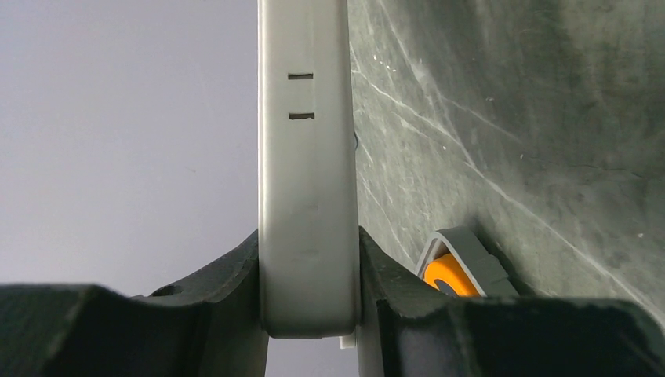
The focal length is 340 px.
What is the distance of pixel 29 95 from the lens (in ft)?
1.626

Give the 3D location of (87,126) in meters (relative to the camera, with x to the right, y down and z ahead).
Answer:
(-0.386, -0.101, 0.530)

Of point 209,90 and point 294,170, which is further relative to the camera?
point 209,90

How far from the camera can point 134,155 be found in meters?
0.563

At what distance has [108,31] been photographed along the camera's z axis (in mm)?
505

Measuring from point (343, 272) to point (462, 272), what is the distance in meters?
0.104

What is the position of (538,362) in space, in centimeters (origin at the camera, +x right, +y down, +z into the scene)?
(1.8, 1.5, 3.0)

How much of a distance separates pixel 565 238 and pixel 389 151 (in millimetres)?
160

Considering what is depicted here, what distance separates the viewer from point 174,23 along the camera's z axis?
530 millimetres

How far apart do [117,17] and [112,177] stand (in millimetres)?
250

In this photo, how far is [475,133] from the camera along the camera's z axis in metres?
0.169

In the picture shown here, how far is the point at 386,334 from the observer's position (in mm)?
69

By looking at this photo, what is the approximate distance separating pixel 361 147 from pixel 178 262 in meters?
0.475

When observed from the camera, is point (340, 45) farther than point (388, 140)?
No

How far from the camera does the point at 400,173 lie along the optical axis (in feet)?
0.886

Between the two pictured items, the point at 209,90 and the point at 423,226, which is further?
the point at 209,90

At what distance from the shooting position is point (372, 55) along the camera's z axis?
0.253 metres

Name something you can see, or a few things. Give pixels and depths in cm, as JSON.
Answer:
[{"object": "strip", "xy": [306, 157], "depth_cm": 10.3}]
